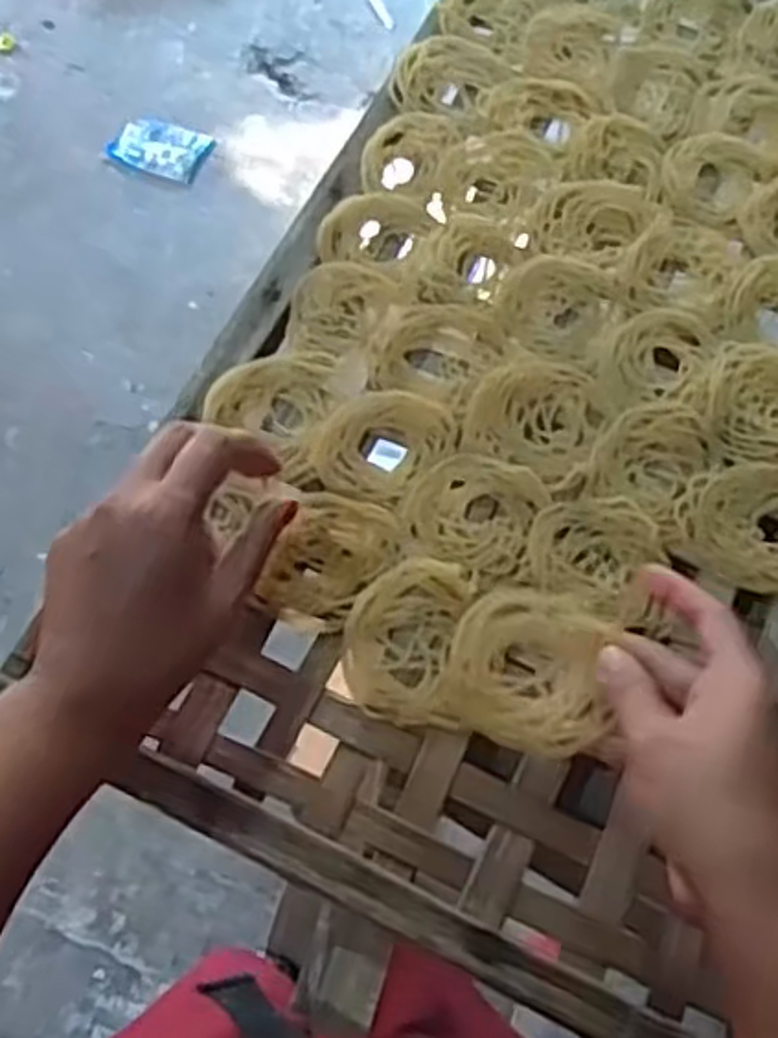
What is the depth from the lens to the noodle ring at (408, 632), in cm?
52.6
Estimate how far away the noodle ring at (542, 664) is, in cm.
50.8
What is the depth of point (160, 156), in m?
1.727
